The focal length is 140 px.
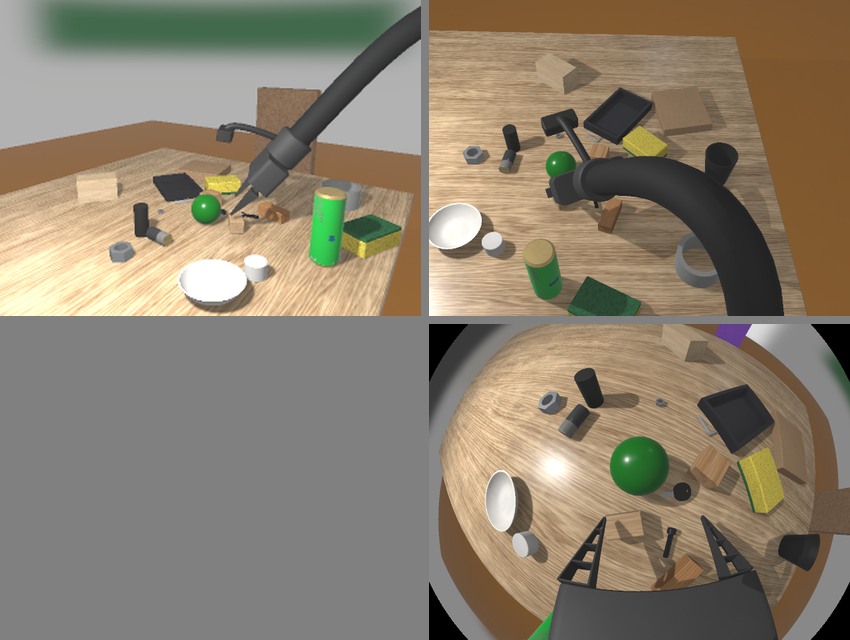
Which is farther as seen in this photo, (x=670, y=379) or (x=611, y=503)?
(x=670, y=379)

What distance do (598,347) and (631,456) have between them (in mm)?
336

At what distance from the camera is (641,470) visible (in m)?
0.129

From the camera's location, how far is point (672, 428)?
0.670 feet

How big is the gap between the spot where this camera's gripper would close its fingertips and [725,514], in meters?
0.119

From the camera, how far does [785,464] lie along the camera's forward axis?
0.566 ft

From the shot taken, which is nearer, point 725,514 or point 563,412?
point 725,514

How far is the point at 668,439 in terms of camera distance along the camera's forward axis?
0.661ft

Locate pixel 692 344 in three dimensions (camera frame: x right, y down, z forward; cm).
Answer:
(10.4, -27.1, 17.9)

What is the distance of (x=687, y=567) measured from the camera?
0.501 feet

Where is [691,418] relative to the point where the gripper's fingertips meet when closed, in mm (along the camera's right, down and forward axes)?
(66, -140, 59)

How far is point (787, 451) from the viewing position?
17.6 cm

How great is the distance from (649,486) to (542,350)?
0.541 meters

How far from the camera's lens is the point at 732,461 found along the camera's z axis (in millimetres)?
198

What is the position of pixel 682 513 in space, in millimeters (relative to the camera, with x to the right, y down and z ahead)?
(58, 43, 188)

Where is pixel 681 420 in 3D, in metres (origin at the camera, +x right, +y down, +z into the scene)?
(0.066, -0.096, 0.206)

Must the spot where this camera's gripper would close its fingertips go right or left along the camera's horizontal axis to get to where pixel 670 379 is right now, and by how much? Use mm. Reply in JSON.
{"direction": "right", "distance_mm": 40}

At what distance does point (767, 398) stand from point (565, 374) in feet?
1.603

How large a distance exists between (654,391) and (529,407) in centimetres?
25.8

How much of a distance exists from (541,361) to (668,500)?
0.486 m

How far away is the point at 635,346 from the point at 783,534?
0.531 meters

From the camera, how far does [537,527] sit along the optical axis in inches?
7.22

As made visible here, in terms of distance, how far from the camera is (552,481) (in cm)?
19.3
